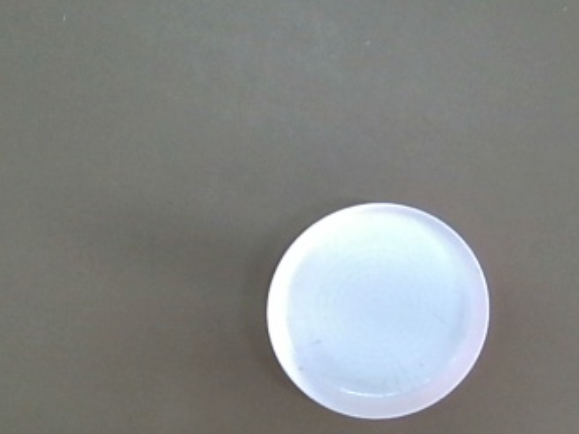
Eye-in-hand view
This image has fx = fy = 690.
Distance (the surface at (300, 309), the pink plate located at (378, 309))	2.6 inches
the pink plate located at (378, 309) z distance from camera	22.7 inches
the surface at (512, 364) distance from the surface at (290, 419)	8.0 inches
